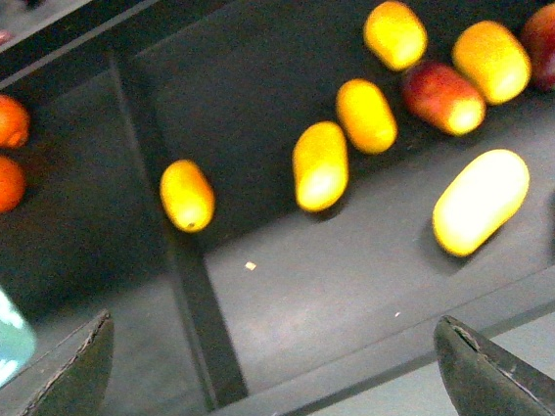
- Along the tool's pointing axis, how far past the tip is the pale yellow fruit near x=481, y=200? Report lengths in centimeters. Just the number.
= 28.0
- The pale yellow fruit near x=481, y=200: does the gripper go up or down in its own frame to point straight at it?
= down
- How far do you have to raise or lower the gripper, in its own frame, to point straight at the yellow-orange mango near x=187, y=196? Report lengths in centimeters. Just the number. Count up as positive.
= -13.8
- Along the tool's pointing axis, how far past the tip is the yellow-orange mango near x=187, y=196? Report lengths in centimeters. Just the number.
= 39.7
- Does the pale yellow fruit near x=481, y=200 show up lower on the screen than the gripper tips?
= no
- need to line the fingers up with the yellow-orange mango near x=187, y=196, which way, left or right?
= left
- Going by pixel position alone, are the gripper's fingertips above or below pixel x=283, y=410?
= above
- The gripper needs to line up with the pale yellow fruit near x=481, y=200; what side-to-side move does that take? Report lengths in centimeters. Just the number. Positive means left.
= -23.0
